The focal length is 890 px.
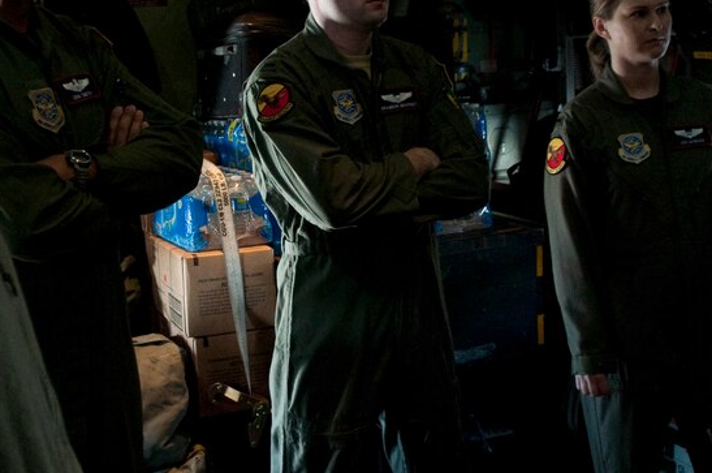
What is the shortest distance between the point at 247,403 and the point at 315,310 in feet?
4.10

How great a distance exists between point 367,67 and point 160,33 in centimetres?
258

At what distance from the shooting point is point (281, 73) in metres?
2.61

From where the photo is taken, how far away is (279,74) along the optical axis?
261 cm

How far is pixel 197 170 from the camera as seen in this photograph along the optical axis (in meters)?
2.47

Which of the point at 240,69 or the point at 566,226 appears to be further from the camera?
the point at 240,69

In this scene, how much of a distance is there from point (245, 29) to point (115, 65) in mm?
1872

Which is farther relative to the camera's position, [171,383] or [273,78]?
[171,383]

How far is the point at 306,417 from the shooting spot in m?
2.59

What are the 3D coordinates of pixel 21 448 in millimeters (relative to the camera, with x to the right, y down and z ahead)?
(-364, 229, 973)

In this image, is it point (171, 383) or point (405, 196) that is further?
point (171, 383)

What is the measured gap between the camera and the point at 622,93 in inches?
121

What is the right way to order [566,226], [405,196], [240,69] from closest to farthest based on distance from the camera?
[405,196]
[566,226]
[240,69]

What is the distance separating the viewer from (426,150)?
8.68 feet

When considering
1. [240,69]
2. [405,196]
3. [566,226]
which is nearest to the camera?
[405,196]

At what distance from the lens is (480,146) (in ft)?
9.07

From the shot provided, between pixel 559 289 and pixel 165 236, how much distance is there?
1.79 m

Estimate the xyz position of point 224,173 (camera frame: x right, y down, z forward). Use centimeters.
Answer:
(-58, -28, 390)

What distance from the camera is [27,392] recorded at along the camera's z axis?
1020 mm

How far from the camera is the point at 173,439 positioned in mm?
3494

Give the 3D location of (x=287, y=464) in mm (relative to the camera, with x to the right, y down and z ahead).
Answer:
(-203, 655, 2635)

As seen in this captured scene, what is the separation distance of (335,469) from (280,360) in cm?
35

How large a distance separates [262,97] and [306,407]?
901 millimetres
